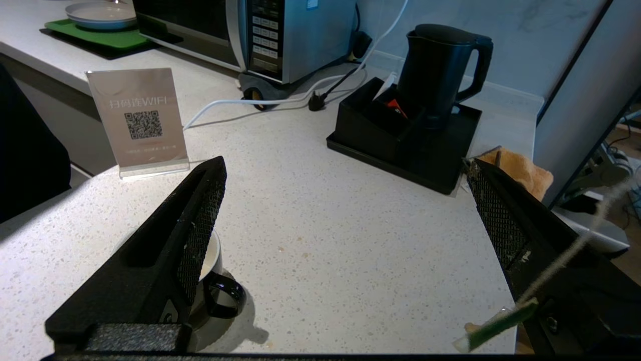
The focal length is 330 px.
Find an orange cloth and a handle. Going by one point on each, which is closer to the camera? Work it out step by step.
Orange cloth: pixel (533, 177), depth ≈ 55.0 cm
Handle: pixel (484, 45), depth ≈ 60.9 cm
Depths: 55.0 < 60.9
Closer to the camera: orange cloth
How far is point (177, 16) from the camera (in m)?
0.74
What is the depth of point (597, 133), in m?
0.78
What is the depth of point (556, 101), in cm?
78.3
